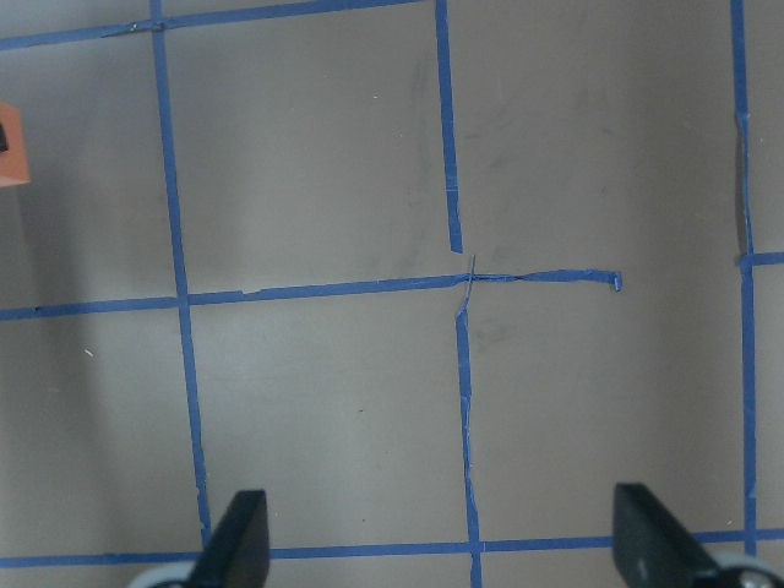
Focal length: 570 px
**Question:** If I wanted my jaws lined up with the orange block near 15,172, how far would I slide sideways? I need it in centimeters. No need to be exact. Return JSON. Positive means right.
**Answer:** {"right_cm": -27}

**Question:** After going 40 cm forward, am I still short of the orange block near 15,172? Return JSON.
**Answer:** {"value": false}

